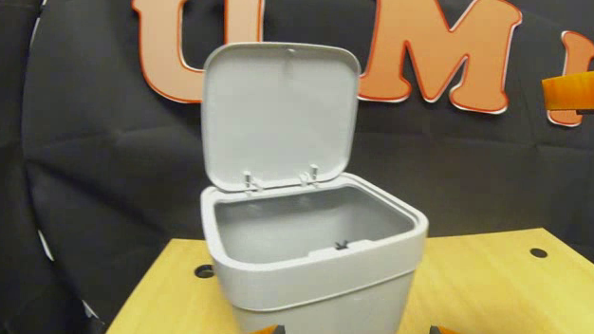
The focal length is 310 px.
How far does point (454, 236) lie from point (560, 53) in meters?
0.670

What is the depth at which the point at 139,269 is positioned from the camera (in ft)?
2.502

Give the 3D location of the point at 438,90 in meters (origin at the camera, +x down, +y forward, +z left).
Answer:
(-0.189, 0.567, -0.286)

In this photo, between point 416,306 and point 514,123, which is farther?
point 514,123

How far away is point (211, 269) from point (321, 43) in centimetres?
60.8

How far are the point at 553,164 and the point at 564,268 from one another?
340 mm

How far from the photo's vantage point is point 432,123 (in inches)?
23.85

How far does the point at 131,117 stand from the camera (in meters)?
0.610

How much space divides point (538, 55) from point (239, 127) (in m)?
0.705

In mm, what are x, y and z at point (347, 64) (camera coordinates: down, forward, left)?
(-161, 392, -64)

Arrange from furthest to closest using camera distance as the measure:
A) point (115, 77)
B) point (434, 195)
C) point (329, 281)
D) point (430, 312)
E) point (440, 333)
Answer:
point (434, 195) → point (115, 77) → point (430, 312) → point (329, 281) → point (440, 333)

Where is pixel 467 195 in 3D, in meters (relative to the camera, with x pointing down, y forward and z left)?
(0.078, 0.689, -0.435)

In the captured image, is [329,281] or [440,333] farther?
[329,281]

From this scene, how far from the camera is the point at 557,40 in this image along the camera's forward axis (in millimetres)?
495

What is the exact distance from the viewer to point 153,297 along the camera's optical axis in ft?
1.795

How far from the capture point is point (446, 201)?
27.48 inches

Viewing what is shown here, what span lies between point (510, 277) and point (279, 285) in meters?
0.637

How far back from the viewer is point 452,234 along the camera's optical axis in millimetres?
753

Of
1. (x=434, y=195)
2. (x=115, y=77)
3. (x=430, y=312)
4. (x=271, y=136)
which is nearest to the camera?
(x=271, y=136)

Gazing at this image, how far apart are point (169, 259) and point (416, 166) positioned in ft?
2.178

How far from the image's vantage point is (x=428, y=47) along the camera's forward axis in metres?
0.531

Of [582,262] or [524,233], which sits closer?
[582,262]

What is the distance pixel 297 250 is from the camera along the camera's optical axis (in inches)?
18.83
